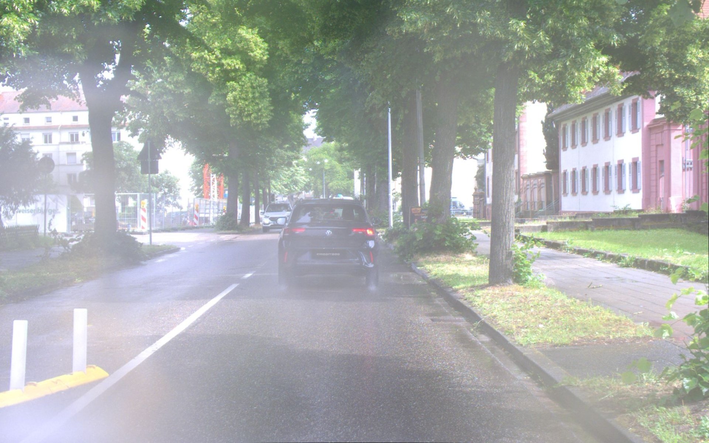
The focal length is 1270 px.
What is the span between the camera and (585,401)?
30.1 ft

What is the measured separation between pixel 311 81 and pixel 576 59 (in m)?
57.1

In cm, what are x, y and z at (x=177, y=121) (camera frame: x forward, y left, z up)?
(6911, 955, 519)

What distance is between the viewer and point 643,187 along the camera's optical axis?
208 feet

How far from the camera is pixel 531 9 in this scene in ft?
63.2

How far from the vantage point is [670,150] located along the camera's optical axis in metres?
59.7

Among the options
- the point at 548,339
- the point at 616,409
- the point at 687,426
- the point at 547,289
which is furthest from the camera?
the point at 547,289

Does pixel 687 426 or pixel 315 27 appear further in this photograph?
pixel 315 27

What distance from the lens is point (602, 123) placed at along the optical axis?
7306cm

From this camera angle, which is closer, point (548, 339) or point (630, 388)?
point (630, 388)

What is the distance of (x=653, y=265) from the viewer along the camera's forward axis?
24.0 metres

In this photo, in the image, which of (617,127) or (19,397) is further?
(617,127)

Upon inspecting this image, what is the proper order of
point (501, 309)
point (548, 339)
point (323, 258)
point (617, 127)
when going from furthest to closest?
1. point (617, 127)
2. point (323, 258)
3. point (501, 309)
4. point (548, 339)

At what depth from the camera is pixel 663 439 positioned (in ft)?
24.6

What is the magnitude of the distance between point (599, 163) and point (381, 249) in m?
55.3

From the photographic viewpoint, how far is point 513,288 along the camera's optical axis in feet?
60.6

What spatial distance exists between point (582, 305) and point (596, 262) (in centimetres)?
1096

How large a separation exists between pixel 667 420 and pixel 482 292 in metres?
10.4

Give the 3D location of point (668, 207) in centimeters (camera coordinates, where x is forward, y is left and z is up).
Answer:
(5691, -1425, 41)

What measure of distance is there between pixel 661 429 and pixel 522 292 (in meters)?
10.2

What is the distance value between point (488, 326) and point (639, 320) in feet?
6.62

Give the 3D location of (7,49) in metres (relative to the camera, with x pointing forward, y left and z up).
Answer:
(19.29, 5.25, 2.53)

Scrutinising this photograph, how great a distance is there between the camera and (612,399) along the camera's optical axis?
8894 millimetres
